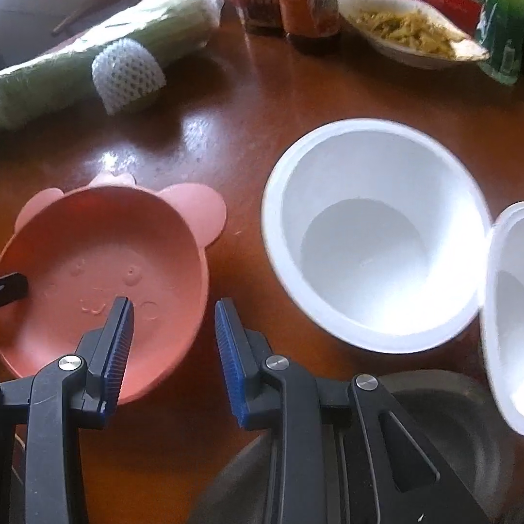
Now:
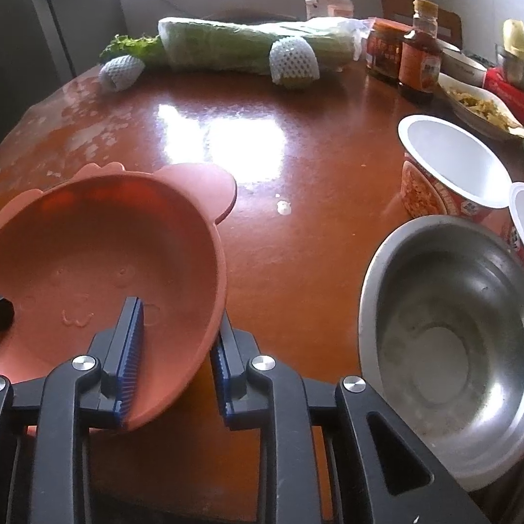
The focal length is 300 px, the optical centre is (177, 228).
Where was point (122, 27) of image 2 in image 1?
out of view
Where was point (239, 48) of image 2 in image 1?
[64, 81]
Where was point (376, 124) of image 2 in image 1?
[259, 126]
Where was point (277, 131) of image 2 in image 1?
hidden
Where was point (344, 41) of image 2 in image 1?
[190, 12]
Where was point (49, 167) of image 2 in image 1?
out of view
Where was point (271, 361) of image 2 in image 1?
on the gripper
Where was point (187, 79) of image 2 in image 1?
[29, 140]
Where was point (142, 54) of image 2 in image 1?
out of view
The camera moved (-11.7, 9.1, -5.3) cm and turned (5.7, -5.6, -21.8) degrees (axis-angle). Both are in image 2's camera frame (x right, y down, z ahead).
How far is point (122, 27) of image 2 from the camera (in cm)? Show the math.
Same point in image 1: out of view, so can't triangulate
Estimated depth ≈ 114.6 cm
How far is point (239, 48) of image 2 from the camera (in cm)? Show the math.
Same point in image 1: (64, 81)
Lens distortion: too large to triangulate
Estimated depth ≈ 35.0 cm
